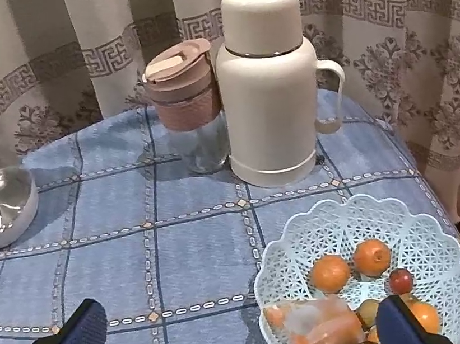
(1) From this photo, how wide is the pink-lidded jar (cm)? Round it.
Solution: 8
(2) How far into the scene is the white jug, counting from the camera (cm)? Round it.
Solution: 34
